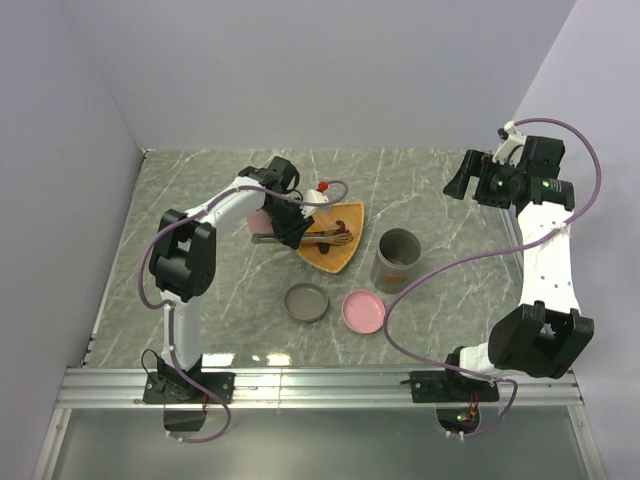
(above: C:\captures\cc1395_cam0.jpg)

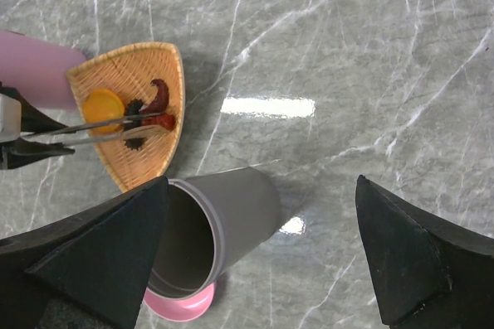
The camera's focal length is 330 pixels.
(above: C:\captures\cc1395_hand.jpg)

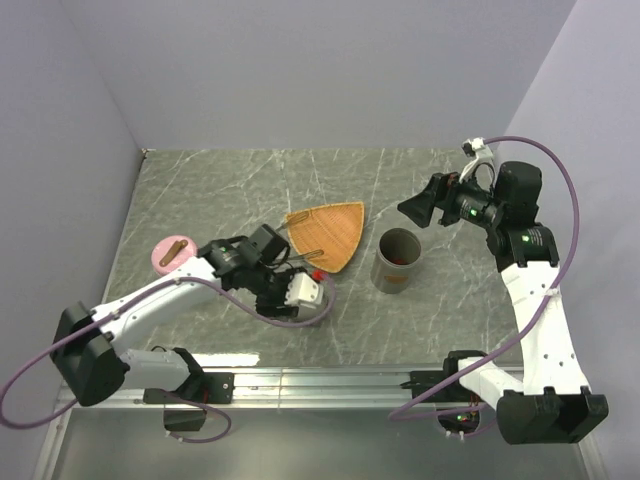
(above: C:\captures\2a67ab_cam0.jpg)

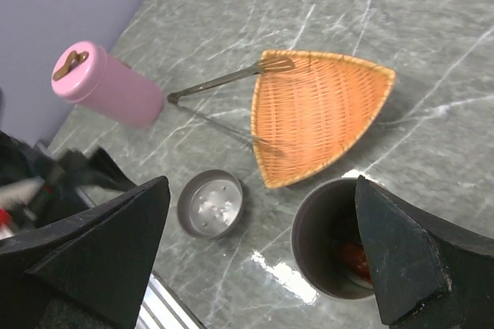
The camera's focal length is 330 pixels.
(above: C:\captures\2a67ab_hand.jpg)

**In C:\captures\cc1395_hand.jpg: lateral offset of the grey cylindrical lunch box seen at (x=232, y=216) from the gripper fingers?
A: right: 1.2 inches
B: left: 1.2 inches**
B

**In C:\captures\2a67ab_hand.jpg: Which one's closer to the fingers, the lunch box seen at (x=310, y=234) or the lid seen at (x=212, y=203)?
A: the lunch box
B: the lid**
A

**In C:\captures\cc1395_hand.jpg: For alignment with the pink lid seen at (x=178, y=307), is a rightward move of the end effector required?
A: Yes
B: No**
B

